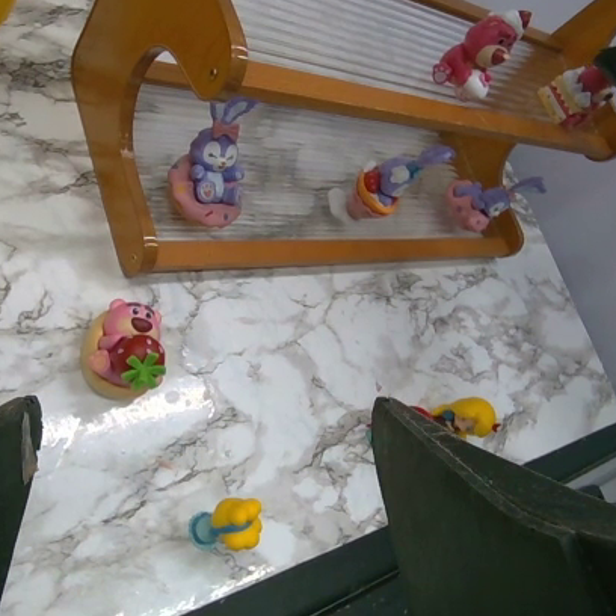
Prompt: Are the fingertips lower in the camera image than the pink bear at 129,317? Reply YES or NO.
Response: YES.

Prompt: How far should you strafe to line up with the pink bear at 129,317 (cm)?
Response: 5.6 centimetres to the left.

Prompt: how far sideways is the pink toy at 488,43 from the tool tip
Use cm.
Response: 19.0 centimetres to the right.

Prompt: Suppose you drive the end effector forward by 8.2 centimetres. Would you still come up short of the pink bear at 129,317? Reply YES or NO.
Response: YES.

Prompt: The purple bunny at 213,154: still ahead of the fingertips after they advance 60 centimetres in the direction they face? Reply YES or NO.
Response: NO.

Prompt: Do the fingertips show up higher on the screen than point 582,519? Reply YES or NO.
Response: YES.

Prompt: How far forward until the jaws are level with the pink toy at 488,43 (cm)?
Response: About 34.3 centimetres.

